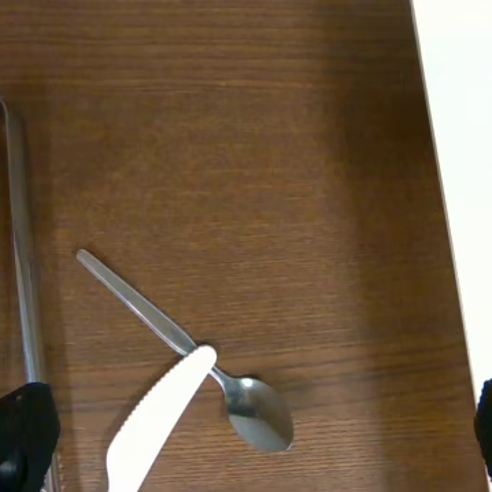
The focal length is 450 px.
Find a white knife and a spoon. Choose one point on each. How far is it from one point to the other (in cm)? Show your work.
White knife: at (141, 436), depth: about 21.7 cm
Spoon: at (261, 418), depth: about 21.0 cm
Offset in the image plane: about 6.0 cm
Depth offset = 21.7 - 21.0 = 0.7 cm
Total distance = sqrt(offset in the image plane^2 + depth offset^2) = sqrt(6.0^2 + 0.7^2) = 6.0 cm
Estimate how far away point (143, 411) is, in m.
0.218
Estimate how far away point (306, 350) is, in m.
0.229
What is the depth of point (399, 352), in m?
0.232
